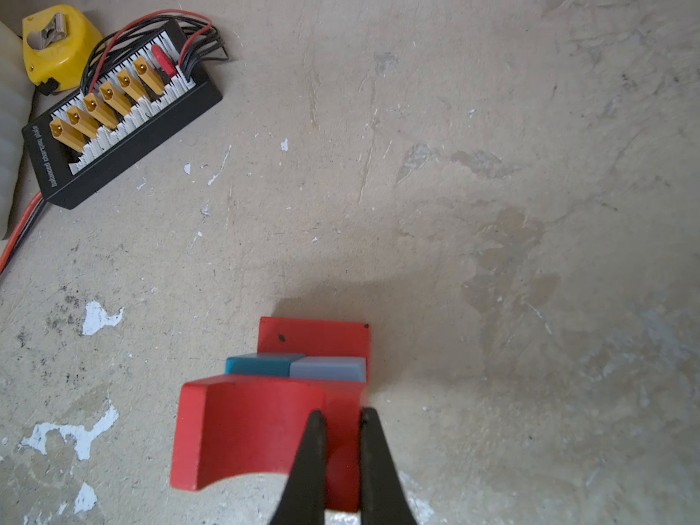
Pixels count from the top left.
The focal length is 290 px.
Q: Could you figure out which of the spot at [92, 36] and the red arch @ [245, 427] is farther away?
A: spot at [92, 36]
Q: The red arch @ [245, 427] and the spot at [350, 432]: distance? Give it in centimetres.
A: 3.9
Q: which is deeper the spot at [256, 177] or the spot at [493, 357]
A: spot at [256, 177]
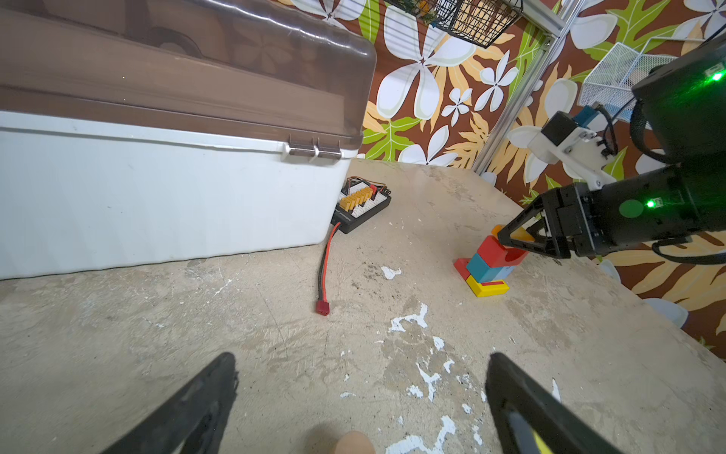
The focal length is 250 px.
Q: Could you figure out which of the tower @ [489, 263] and the spot at [339, 352] is farther away?
A: tower @ [489, 263]
Q: The spot at [103, 358] and the tower @ [489, 263]: distance? Give it in centimetres.
A: 39.5
Q: which is deeper the spot at [162, 95] or the spot at [295, 368]
A: spot at [295, 368]
